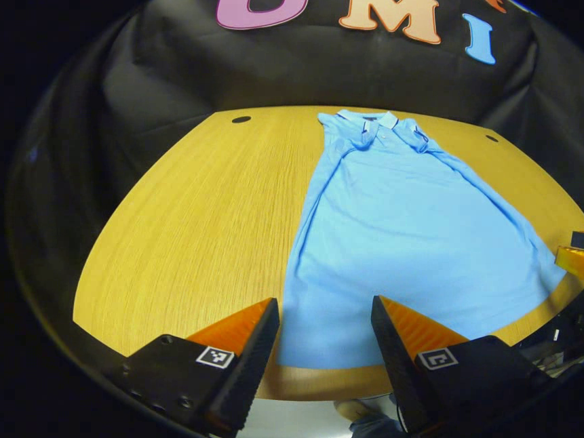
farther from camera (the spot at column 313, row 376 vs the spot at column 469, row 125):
the spot at column 469, row 125
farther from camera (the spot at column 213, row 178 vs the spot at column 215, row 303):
the spot at column 213, row 178
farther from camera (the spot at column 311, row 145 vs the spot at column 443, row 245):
the spot at column 311, row 145
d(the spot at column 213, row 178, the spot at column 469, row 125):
84 cm
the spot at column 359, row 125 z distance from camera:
44 cm
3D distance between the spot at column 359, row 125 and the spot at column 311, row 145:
15 cm
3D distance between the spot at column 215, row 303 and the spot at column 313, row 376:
12 cm
